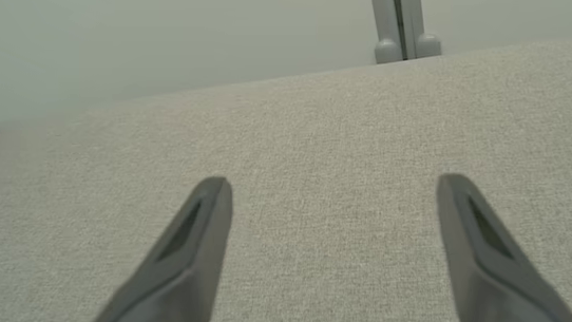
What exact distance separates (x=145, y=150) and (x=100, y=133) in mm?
84

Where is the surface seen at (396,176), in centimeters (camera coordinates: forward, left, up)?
(35.1, -7.5, -1.1)

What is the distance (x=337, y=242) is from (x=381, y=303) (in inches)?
2.08

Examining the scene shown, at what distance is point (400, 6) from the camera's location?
2.785 feet

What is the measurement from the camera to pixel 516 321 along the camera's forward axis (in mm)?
74

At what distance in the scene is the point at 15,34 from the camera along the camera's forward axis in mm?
1002

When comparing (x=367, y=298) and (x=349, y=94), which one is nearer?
(x=367, y=298)

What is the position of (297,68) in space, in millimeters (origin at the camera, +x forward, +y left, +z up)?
(936, -21, 168)

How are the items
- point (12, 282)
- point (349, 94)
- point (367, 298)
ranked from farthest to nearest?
point (349, 94) > point (12, 282) > point (367, 298)

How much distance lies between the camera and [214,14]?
0.908 metres

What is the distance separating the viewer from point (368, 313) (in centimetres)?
27.3

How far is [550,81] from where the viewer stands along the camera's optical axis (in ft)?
1.333

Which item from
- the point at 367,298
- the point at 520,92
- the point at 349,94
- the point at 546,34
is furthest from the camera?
the point at 546,34

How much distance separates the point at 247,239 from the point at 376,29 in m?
0.627

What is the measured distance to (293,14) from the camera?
882 mm

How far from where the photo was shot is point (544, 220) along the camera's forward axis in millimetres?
289

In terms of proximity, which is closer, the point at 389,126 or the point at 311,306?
the point at 311,306

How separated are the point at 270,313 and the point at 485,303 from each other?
0.727ft

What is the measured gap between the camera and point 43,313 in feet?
1.112

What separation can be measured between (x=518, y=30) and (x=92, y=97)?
805mm

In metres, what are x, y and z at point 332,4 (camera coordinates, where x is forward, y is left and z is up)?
(0.861, -0.079, 0.261)

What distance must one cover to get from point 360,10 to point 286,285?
25.80 inches
